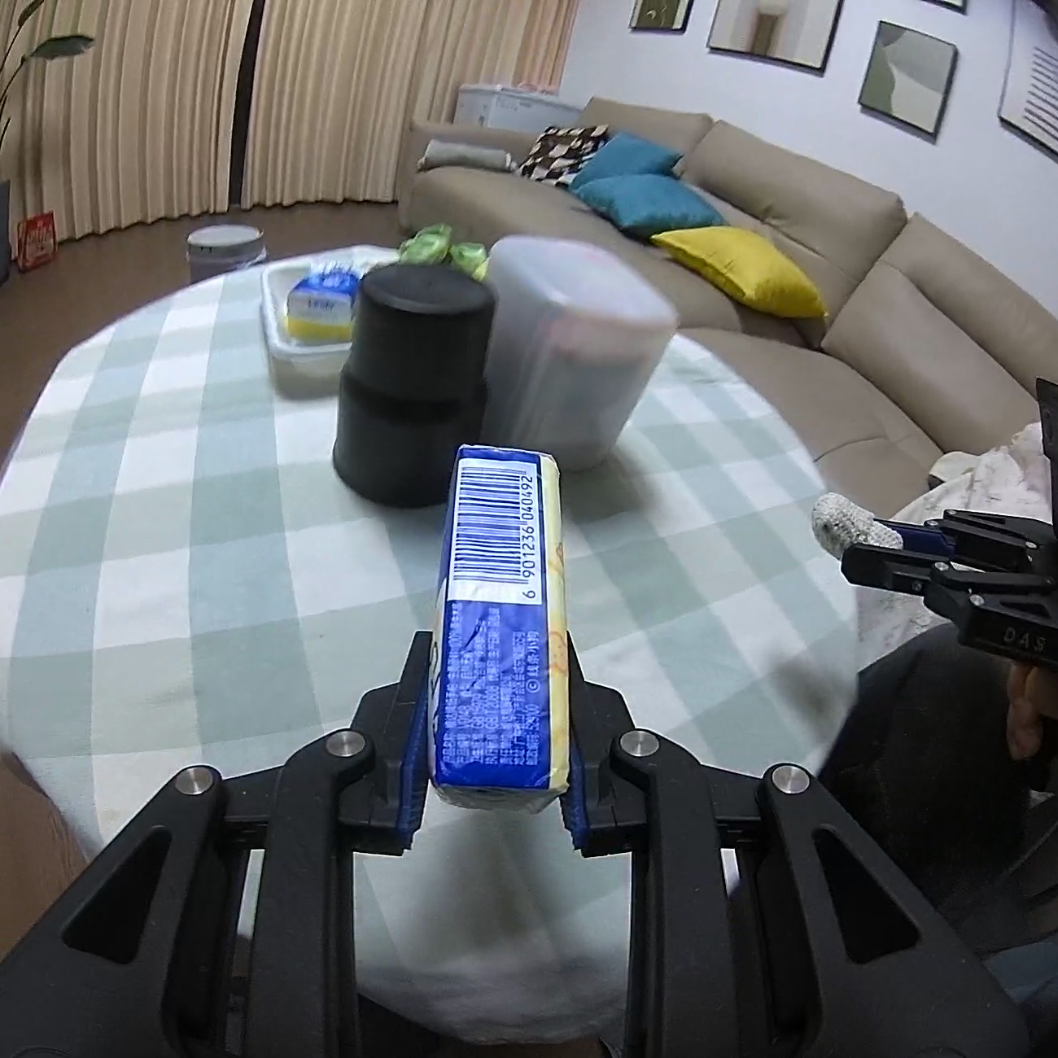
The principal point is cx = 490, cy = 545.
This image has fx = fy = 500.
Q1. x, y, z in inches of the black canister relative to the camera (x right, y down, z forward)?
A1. (-1.4, -2.4, 9.0)

